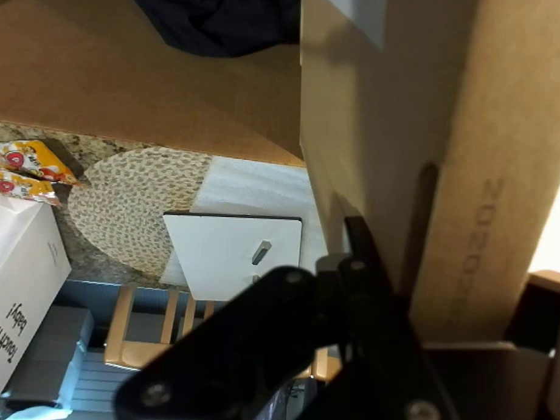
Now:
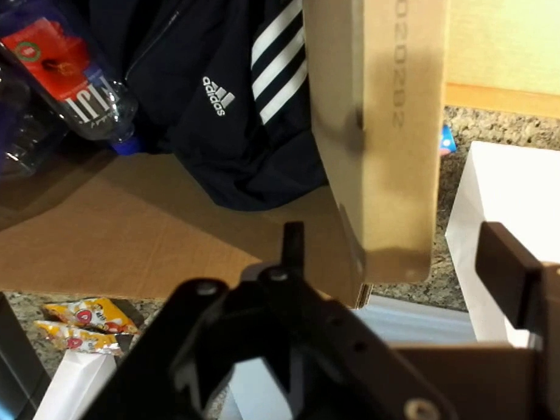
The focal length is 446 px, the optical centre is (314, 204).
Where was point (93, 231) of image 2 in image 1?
[21, 55]
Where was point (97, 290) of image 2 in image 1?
[28, 119]
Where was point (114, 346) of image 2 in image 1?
[51, 194]
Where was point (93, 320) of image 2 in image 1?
[26, 164]
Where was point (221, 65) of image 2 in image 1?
out of view
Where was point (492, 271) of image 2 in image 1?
on the gripper
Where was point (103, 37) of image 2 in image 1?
out of view
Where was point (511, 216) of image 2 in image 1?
hidden
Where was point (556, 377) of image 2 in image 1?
on the gripper
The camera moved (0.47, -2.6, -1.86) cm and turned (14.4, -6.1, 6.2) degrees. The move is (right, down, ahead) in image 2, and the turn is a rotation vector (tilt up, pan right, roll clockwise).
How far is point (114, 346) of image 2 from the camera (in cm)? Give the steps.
Same point in image 1: (51, 194)
Lens distortion: small
Corrected for the turn = (51, 194) rotated by (-14.4, 6.1, -6.2) degrees = (111, 331)
Shift in y = 331 - 346 = -15 px
Pixels from centre = 331 - 204 = 127 px
Depth = (focal length × move down - pixels from centre × move ahead) / shift = (446 × (-2.6) - 127 × (-1.86)) / (-15) = (-1159.6 - (-236.22)) / (-15) = -923.38 / (-15) = 61.6 cm
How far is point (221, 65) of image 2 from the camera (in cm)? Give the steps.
Same point in image 1: out of view, so can't triangulate
Estimated depth ≈ 34.9 cm
